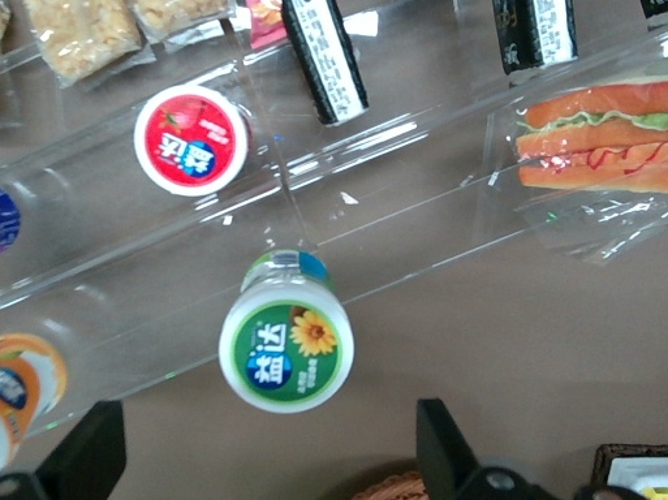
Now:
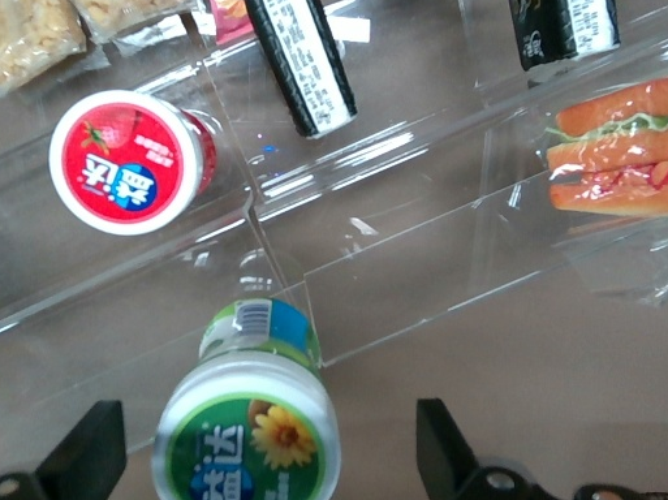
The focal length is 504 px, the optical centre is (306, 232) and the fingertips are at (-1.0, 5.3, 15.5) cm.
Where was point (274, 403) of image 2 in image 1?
[308, 308]
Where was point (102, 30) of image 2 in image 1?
[156, 32]
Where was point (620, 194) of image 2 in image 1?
[567, 173]
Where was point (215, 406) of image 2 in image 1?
[266, 310]
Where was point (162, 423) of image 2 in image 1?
[227, 324]
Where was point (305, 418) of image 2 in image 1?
[329, 320]
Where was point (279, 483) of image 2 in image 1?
[309, 366]
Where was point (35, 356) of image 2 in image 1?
[111, 292]
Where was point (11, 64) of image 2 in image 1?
[80, 59]
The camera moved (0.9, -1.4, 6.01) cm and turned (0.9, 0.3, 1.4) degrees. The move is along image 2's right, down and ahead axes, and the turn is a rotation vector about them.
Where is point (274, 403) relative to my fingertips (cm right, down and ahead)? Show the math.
Same point in image 1: (308, 308)
Lens distortion: small
Without the rotation = (308, 308) rotated by (-0.9, -0.3, -1.4) degrees = (307, 316)
Parallax in y = 316 - 403 = -87 px
Pixels from centre = 316 - 232 = 84 px
Depth = (focal length * move down - pixels from centre * move ahead) / parallax = (504 * (-1.4) - 84 * 6.01) / (-87) = (-705.6 - 504.84) / (-87) = -1210.44 / (-87) = 13.9 cm
Right of the camera = (x - centre x) * depth / focal length = (274 - 306) * 13.9 / 504 = -0.9 cm
Down from the camera = (y - centre y) * depth / focal length = (403 - 232) * 13.9 / 504 = 4.7 cm
From the fingertips = (right, down, depth) - fingertips = (-0.9, 4.7, 13.9) - (-1.0, 5.3, 15.5) = (0.1, -0.6, -1.6) cm
Between the fingers? yes
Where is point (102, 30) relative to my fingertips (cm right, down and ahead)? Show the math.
Same point in image 1: (156, 32)
Lens distortion: small
Without the rotation = (156, 32) rotated by (-0.9, -0.3, -1.4) degrees = (149, 45)
Parallax in x = 149 - 102 = 47 px
Pixels from centre = 149 - 306 = -157 px
Depth = (focal length * move right - pixels from centre * move ahead) / parallax = (504 * 0.9 - (-157) * 6.01) / 47 = (453.6 - (-943.57)) / 47 = 1397.17 / 47 = 29.7 cm
Right of the camera ~ -12.2 cm
Down from the camera ~ -12.1 cm
From the fingertips = (right, down, depth) - fingertips = (-12.2, -12.1, 29.7) - (-1.0, 5.3, 15.5) = (-11.2, -17.4, 14.2) cm
Between the fingers? no
